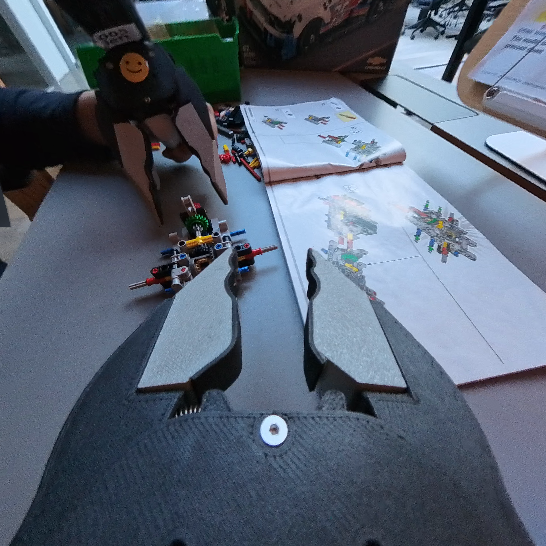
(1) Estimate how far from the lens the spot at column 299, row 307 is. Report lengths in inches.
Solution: 7.6 inches
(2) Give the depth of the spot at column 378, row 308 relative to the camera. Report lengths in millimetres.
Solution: 89 millimetres
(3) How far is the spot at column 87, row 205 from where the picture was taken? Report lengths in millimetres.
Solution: 292 millimetres
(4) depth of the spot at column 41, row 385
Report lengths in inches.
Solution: 6.5 inches
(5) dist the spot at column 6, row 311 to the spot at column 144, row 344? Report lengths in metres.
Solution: 0.237 metres
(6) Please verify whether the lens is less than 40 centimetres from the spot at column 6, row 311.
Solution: yes
